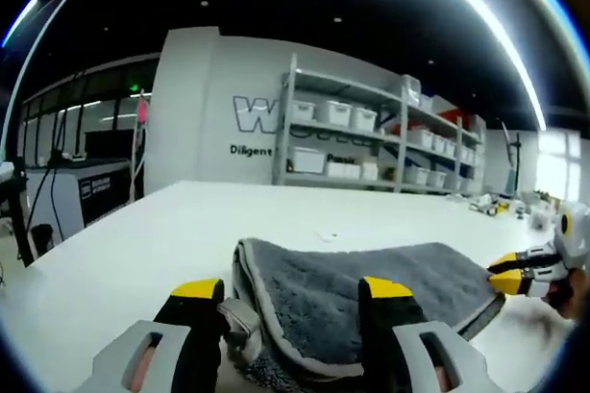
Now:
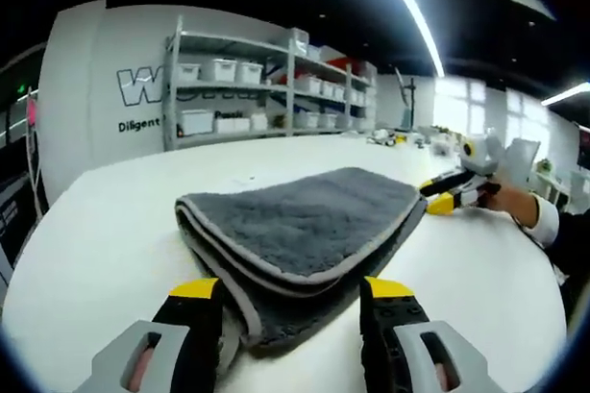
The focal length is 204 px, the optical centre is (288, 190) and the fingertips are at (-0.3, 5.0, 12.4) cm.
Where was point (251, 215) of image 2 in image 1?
[298, 276]
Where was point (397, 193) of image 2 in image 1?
[473, 286]
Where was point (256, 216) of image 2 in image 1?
[302, 279]
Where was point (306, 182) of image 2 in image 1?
[381, 254]
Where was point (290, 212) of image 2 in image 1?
[339, 288]
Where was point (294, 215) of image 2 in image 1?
[340, 293]
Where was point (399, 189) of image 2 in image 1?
[477, 281]
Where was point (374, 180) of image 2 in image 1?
[456, 264]
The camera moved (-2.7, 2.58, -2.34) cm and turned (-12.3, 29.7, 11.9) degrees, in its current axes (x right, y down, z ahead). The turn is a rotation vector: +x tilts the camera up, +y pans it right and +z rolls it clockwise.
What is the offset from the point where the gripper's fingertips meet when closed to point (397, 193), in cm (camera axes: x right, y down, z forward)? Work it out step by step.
Same point in image 1: (473, 286)
Lens distortion: too large to triangulate
Depth by eye ≈ 27.8 cm
Right of the camera ≈ 16.5 cm
Down from the camera ≈ 0.5 cm
Offset = (right, down, depth) - fingertips = (16.5, 0.5, 27.8) - (-0.3, 5.0, 12.4) = (16.8, -4.5, 15.4) cm
Would the fingertips close on that exact spot? no
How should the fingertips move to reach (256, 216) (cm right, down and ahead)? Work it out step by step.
Same point in image 1: (302, 279)
Lens distortion: too large to triangulate
Depth by eye ≈ 18.1 cm
Right of the camera = (x - centre x) × depth / focal length = (256 - 288) × 18.1 / 204 = -2.8 cm
Down from the camera = (y - centre y) × depth / focal length = (216 - 190) × 18.1 / 204 = 2.3 cm
Offset = (right, down, depth) - fingertips = (-2.8, 2.3, 18.1) - (-0.3, 5.0, 12.4) = (-2.5, -2.7, 5.7) cm
Would the fingertips close on that exact spot? no
